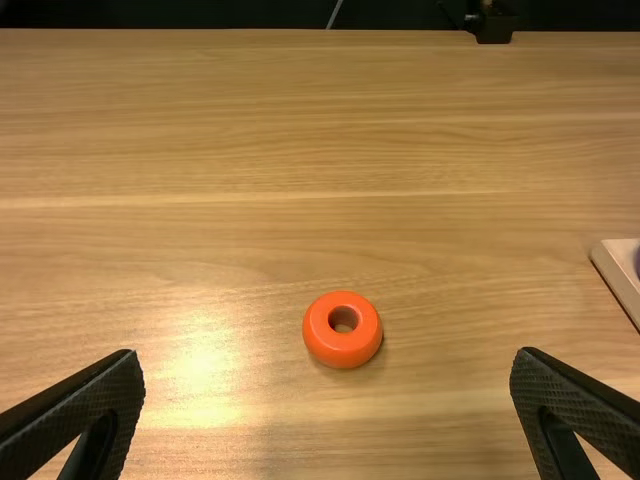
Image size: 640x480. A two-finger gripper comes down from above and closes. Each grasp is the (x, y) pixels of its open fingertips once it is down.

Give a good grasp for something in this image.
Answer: [[284, 328], [398, 344]]

